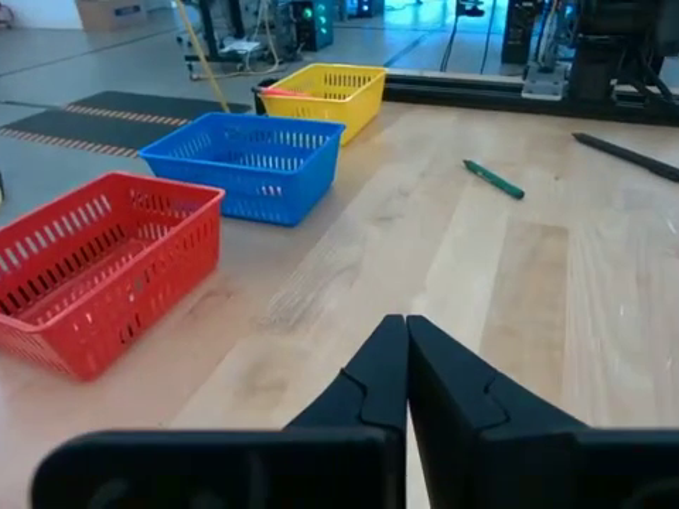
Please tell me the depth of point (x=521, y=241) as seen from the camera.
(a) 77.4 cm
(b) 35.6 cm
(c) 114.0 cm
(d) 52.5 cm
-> b
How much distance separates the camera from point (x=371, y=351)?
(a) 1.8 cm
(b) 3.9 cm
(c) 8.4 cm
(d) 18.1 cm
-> c
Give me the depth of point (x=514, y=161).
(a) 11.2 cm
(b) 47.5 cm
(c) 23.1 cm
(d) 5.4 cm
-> b
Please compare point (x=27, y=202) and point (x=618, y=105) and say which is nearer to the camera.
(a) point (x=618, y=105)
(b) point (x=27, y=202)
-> a
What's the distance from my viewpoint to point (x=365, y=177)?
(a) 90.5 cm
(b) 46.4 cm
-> b
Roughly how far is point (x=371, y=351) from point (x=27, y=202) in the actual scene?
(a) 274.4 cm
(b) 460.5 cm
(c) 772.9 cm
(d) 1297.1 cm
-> a
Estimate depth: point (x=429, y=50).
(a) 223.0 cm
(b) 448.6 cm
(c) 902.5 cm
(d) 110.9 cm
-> b
